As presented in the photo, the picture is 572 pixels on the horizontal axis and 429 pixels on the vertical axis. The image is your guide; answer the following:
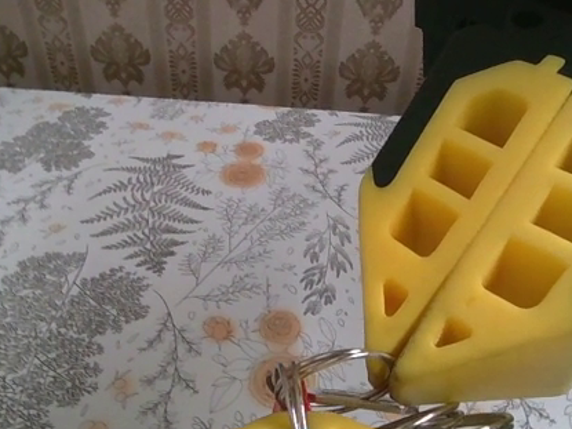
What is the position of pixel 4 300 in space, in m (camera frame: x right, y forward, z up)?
(-0.185, 0.350, -0.056)

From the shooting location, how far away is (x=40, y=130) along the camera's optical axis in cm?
52.5

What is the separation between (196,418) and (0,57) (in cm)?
53.3

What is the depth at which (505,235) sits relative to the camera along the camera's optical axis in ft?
0.297

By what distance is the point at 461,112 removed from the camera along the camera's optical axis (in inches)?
4.00

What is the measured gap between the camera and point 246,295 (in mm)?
362

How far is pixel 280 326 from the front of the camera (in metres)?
0.343

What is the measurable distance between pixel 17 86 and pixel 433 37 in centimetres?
63.9

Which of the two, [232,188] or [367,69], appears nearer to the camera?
[232,188]

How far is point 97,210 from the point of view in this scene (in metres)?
0.430

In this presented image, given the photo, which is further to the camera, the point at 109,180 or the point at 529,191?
the point at 109,180

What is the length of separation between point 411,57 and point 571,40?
52.2 cm

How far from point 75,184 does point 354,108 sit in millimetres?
332

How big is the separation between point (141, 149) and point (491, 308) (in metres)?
0.455

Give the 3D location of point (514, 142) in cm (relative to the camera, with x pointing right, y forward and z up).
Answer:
(4.1, 9.5, 1.3)

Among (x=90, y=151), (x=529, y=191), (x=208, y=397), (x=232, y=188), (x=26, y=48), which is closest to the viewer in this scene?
(x=529, y=191)

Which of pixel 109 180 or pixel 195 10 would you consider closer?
pixel 109 180

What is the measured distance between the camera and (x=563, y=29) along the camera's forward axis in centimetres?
10.2

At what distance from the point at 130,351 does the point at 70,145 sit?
0.842ft

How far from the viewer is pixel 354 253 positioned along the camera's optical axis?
0.402 metres

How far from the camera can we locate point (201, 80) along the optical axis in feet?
2.072

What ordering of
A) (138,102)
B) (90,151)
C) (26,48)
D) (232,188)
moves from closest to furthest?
(232,188)
(90,151)
(138,102)
(26,48)

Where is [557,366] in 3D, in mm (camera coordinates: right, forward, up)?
(47, 90, -26)
